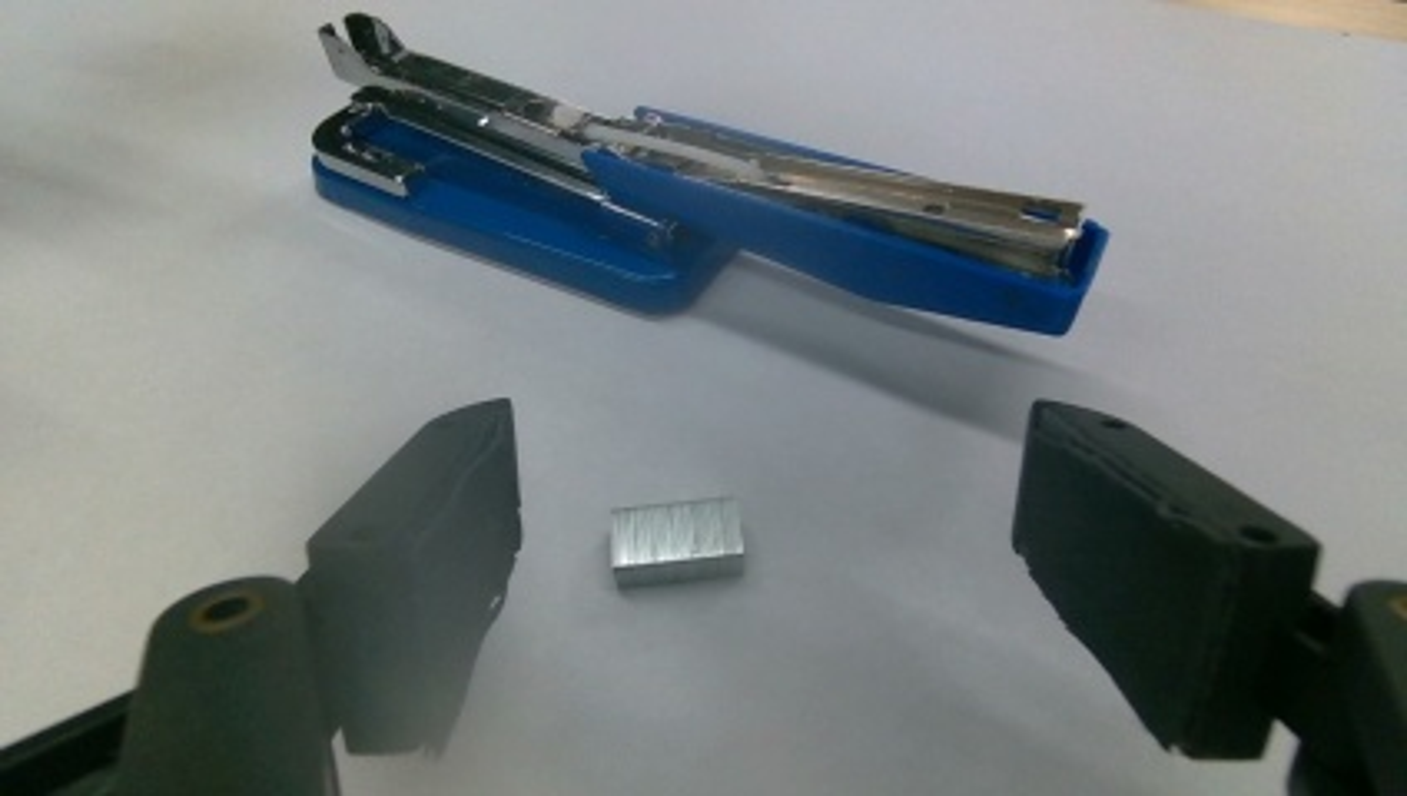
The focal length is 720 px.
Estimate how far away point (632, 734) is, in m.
0.116
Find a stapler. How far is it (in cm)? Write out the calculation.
Location: (602, 203)
Opposite edges: (667, 309), (715, 126)
Size in the image = √((715 - 667)² + (309 - 126)²) = 189 px
Actual size ≈ 4.5 cm
Depth = focal length × actual size / size in the image = 720 × 4.5 / 189 = 17.1 cm
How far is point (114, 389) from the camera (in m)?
0.170
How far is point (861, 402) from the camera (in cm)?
15.8
